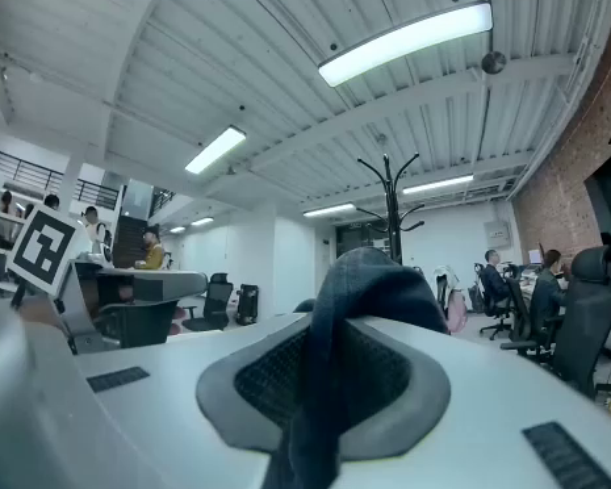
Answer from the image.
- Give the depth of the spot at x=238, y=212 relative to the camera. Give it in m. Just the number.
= 4.93
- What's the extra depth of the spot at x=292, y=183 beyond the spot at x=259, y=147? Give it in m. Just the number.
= 1.19
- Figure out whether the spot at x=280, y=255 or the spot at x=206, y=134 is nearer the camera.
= spot at x=206, y=134
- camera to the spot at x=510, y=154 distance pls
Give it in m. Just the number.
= 2.05
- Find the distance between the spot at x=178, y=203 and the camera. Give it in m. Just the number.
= 4.80
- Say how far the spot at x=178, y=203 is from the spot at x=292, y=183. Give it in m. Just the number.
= 3.27
